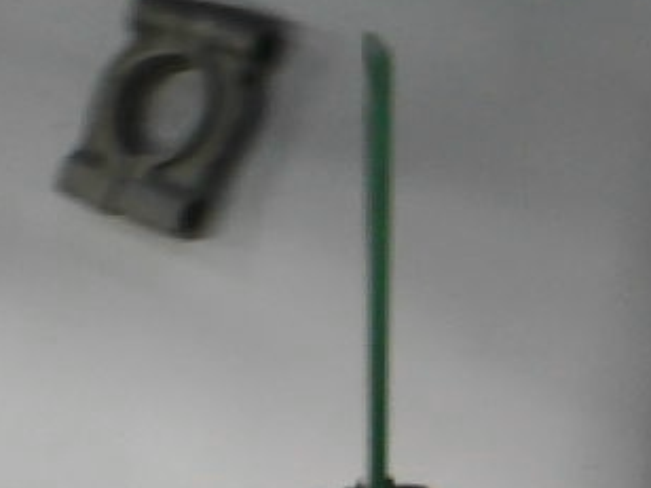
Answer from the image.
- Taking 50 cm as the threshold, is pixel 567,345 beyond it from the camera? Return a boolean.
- False
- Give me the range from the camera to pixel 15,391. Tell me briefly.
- Around 26.4 cm.
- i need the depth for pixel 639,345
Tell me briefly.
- 20.1 cm.
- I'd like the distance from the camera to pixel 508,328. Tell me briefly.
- About 21.3 cm from the camera.
